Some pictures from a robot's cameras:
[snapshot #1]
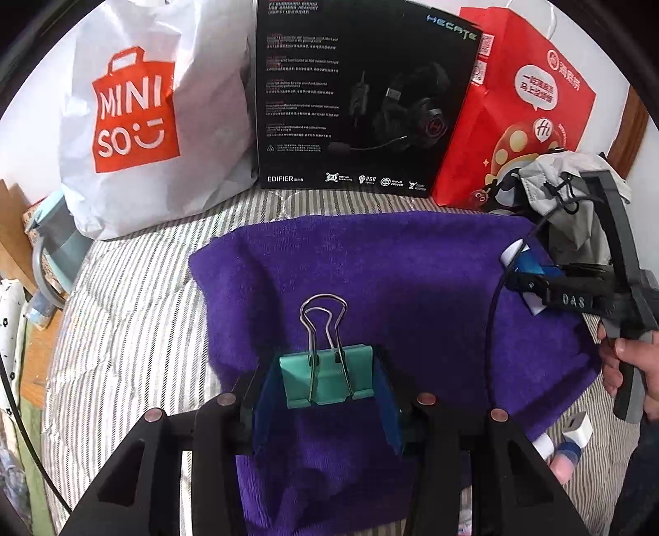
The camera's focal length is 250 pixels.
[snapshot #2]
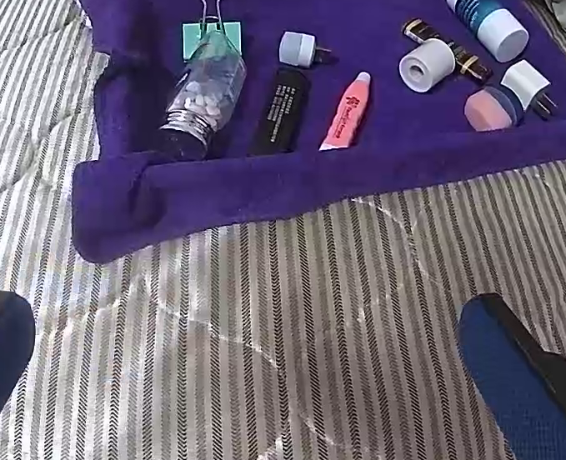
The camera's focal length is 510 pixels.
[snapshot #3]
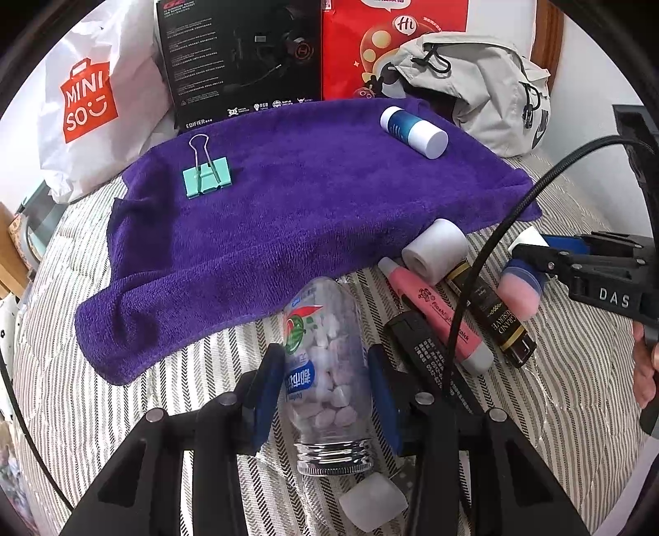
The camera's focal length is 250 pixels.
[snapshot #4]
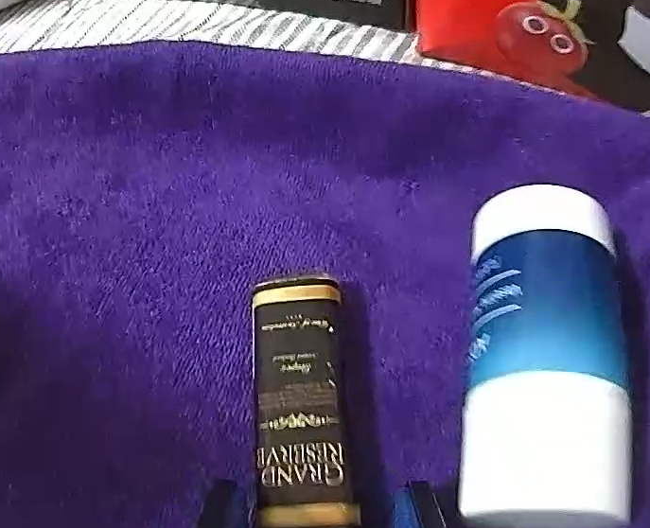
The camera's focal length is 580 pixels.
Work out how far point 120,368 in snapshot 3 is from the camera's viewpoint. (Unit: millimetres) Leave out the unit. 103
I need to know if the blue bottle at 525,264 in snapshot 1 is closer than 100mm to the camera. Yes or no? no
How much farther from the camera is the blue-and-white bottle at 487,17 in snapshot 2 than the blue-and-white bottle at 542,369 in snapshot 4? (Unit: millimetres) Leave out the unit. 254
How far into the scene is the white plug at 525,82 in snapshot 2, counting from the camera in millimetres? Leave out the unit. 329
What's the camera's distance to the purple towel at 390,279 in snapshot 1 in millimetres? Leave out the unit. 205
